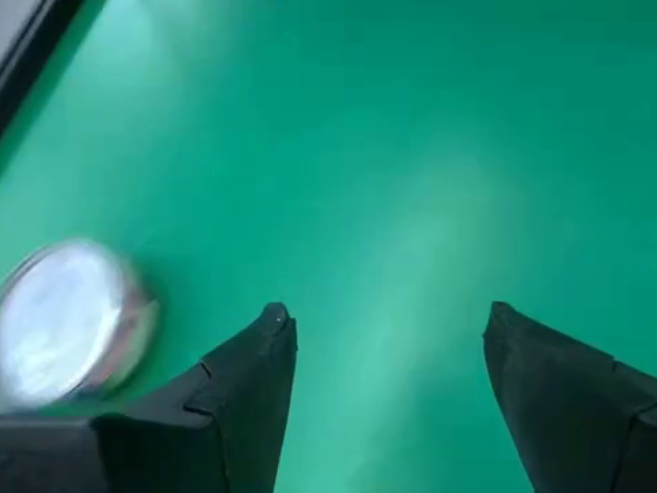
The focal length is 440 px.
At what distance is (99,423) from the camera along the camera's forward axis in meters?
0.037

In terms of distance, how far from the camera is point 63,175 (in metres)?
0.325

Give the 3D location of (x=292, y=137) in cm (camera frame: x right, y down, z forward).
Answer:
(-2.2, -6.7, 27.6)

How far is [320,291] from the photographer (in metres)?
0.238

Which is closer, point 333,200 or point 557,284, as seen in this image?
point 557,284

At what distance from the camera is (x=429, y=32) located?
27.1 cm

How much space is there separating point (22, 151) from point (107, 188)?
0.320 feet

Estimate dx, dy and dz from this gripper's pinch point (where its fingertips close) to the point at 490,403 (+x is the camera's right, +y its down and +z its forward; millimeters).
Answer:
(59, 51, 88)

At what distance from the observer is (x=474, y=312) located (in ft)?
0.693

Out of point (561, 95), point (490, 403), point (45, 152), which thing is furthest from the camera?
point (45, 152)

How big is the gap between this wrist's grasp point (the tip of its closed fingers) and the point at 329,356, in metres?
0.123

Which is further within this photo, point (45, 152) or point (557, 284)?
point (45, 152)

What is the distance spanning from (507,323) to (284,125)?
0.222 meters

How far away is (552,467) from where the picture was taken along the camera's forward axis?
7.5cm

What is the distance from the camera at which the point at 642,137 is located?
0.697 feet

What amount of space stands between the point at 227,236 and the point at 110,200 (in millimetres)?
98

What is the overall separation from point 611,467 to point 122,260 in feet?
0.926

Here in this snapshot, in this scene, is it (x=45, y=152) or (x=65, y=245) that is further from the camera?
(x=45, y=152)

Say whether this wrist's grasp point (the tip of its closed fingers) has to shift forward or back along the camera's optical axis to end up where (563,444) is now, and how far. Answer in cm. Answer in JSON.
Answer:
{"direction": "back", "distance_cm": 3.8}

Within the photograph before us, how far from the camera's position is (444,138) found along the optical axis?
0.804ft

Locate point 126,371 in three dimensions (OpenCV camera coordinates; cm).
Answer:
(-11.2, 7.0, 25.0)

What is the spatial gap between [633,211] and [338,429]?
175 millimetres

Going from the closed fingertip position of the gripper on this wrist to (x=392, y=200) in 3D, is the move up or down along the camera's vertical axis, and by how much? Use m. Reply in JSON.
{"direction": "up", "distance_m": 0.045}

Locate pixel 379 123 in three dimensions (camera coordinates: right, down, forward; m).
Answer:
(0.030, -0.072, 0.261)

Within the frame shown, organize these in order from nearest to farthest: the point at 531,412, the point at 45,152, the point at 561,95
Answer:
the point at 531,412 → the point at 561,95 → the point at 45,152

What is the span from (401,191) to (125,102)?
8.75 inches

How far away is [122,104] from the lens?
0.331 meters
